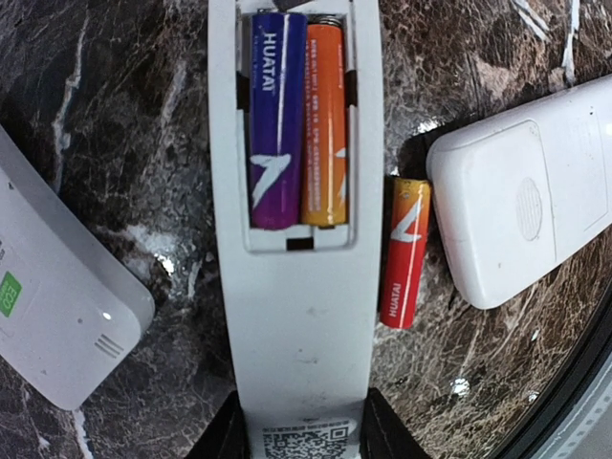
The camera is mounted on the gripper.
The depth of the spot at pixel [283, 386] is 0.08 m.
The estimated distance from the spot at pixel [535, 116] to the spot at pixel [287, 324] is 0.09 m.
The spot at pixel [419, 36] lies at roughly 0.08 m from the camera.
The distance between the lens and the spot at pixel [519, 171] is 0.07 m.
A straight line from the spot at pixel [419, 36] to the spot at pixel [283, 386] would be 0.10 m long.
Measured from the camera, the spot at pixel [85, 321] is 0.07 m away.
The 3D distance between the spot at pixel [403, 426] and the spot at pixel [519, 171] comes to 0.07 m.
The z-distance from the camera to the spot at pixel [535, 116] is 0.07 m.
